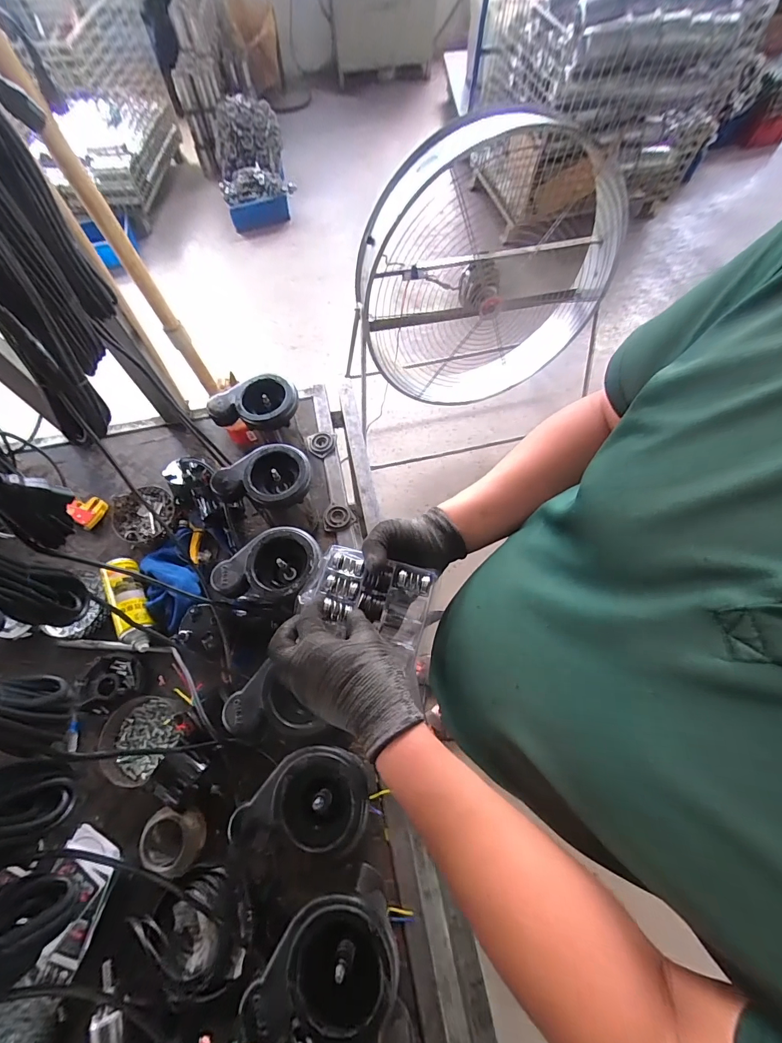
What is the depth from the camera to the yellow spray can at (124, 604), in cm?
74.6
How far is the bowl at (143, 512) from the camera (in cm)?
84.7
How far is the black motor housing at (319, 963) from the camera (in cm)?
43.7
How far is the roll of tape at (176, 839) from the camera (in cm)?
59.1
